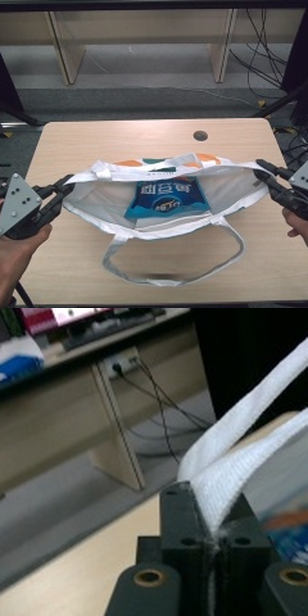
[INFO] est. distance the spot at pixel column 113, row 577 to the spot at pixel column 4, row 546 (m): 1.6
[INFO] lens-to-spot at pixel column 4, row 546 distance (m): 1.9
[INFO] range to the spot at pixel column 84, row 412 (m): 1.8
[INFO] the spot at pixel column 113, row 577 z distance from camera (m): 0.5
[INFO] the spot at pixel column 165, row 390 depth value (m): 2.0
